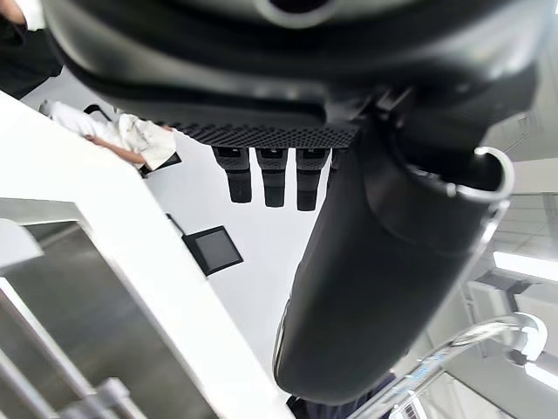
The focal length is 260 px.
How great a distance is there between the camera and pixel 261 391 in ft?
2.700

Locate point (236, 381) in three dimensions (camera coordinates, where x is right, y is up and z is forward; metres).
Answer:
(-0.130, -0.374, 0.615)

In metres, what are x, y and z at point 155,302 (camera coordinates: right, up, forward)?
(-0.214, -0.126, 0.409)

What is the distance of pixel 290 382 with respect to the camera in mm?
77

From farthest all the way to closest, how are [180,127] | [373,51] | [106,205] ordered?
[106,205], [180,127], [373,51]

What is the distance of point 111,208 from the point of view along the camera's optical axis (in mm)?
459

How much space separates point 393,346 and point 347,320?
13 mm

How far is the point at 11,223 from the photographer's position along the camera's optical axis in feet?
0.654

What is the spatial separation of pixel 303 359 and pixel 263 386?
100.1 centimetres

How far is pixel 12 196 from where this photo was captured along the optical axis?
0.221 meters

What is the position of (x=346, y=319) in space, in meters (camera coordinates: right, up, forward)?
(0.013, -0.023, 0.061)

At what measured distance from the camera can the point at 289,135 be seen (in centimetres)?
7.5

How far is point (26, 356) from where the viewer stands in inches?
8.08

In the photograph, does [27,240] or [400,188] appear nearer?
[400,188]

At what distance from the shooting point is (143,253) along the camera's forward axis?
1.611 feet

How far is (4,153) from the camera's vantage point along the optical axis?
242 mm

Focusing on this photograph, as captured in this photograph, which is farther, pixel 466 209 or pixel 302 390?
pixel 302 390

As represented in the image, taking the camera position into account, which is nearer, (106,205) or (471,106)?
(471,106)

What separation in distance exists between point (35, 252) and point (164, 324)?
0.734 ft

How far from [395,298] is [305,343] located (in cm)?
2.8

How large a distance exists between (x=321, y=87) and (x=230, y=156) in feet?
0.293

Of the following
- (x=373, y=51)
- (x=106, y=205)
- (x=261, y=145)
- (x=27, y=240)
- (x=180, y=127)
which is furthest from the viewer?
(x=106, y=205)

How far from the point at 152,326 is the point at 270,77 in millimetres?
376
